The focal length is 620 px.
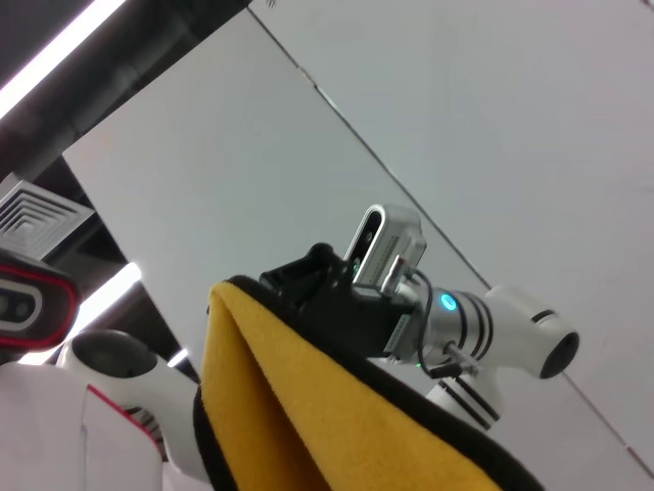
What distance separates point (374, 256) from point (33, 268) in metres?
0.229

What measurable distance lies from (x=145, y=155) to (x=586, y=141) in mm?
659

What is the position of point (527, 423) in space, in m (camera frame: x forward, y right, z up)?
(0.750, 0.233, -0.213)

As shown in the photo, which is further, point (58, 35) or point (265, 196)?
point (58, 35)

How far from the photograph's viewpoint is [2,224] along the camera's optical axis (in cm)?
299.6

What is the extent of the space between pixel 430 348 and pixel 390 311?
4.2 cm

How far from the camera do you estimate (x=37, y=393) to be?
36.4 centimetres

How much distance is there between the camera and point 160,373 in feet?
1.705

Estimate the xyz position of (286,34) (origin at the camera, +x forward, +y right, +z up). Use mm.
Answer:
(992, -76, 340)

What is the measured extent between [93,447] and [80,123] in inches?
132.84

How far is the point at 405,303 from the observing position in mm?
420

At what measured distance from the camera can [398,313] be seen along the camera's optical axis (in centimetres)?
41.6

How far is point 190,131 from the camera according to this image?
988mm

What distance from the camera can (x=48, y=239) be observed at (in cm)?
326.1

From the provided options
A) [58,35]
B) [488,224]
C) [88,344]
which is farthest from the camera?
[58,35]

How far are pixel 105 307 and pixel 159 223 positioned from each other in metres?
3.024

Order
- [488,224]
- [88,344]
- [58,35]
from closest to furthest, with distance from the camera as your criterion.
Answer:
[88,344] < [488,224] < [58,35]

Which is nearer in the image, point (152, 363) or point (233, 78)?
point (152, 363)

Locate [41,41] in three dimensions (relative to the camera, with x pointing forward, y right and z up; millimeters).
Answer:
(3102, -1453, 1021)

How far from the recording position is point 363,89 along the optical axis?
3.049 feet

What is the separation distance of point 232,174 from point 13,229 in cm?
254.7

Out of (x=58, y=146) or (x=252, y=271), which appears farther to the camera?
(x=58, y=146)

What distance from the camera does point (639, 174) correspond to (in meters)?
0.794
